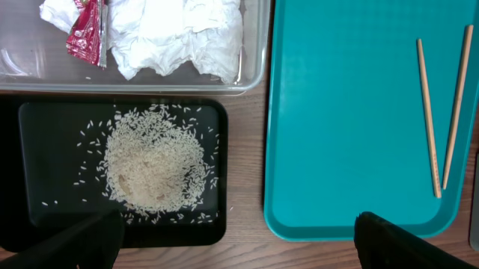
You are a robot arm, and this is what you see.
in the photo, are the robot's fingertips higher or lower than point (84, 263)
In the photo, the robot's fingertips appear higher than point (84, 263).

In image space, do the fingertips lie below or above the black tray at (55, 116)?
In the picture, the fingertips are below the black tray at (55, 116).

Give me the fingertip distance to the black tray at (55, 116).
31.7 centimeters from the fingertips.

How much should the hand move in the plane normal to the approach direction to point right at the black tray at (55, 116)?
It's 23.3 centimeters left and 4.0 centimeters down.

